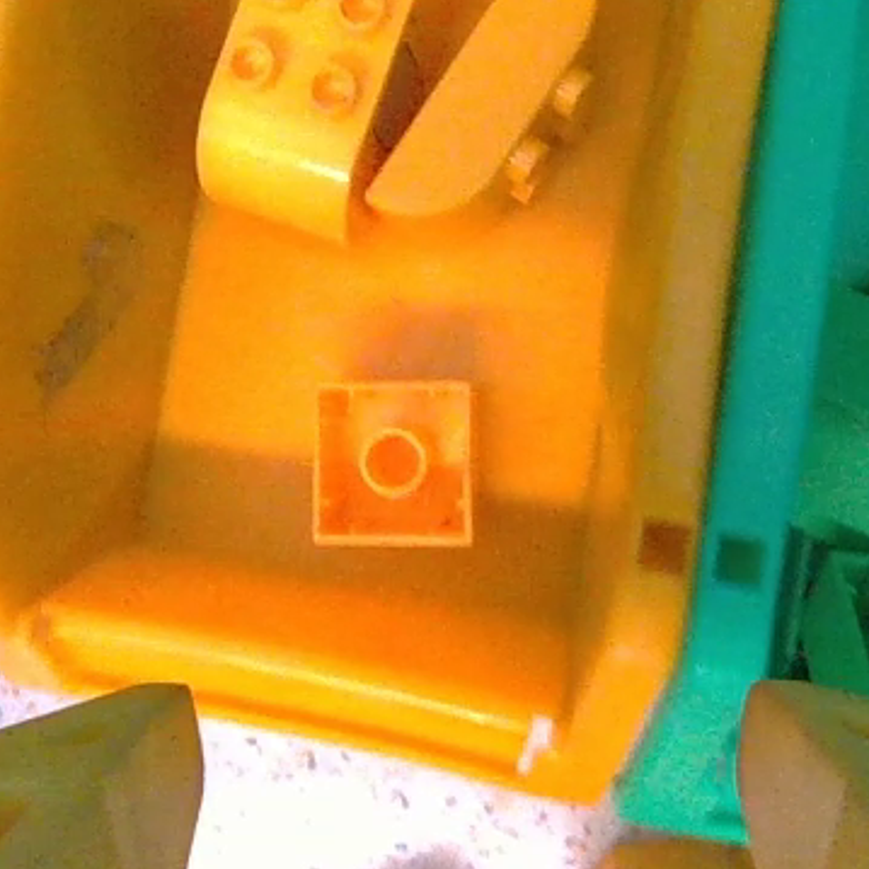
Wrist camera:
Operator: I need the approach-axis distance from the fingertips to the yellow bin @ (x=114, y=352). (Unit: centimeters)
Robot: 10.5 centimeters from the fingertips.
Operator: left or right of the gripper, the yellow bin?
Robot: Left, that's it.
